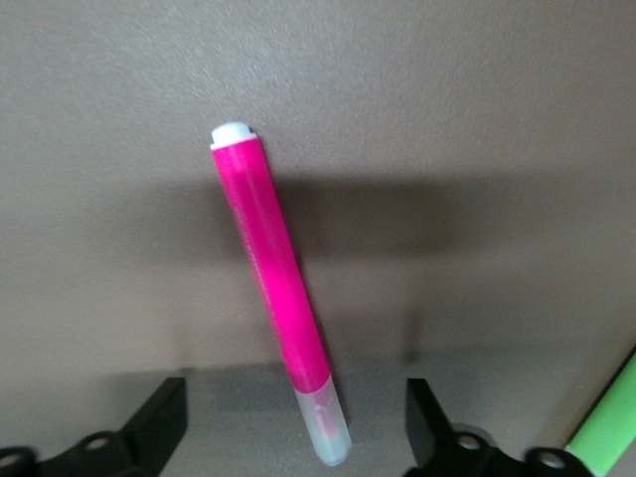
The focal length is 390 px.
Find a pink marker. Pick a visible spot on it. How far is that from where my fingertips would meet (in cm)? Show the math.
Where the fingertips would meet: pixel (296, 388), depth ≈ 16.4 cm
Pink marker: pixel (273, 288), depth ≈ 13.6 cm
Forward = object depth − fingertip depth = 13.6 − 16.4 = -2.8 cm
Right of the fingertips ≈ -0.6 cm
Down from the fingertips ≈ -4.6 cm
Straight-line distance = √(forward² + right² + down²) = √((-2.8)² + (-0.6)² + (-4.6)²) = 5.4 cm
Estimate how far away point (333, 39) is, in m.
0.123
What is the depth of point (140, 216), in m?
0.138
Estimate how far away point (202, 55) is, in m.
0.122
